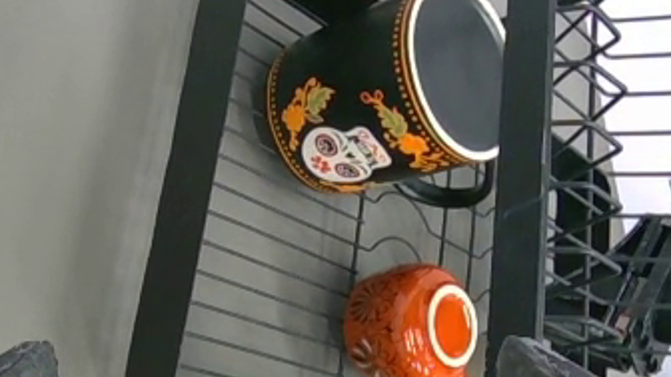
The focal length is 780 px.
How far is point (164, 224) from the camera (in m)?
0.413
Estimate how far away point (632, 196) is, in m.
0.868
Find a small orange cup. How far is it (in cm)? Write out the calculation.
Position in the image: (408, 318)
Edge pixels: (352, 290), (468, 360)
Size in the image = √((468 - 352)² + (360 - 290)²) = 135 px
Real size ≈ 8.3 cm
Distance from the camera = focal length · real size / size in the image = 780 · 8.3 / 135 = 48.0 cm
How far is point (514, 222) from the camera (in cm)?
25.2
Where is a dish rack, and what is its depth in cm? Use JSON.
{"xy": [648, 62], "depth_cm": 85.6}
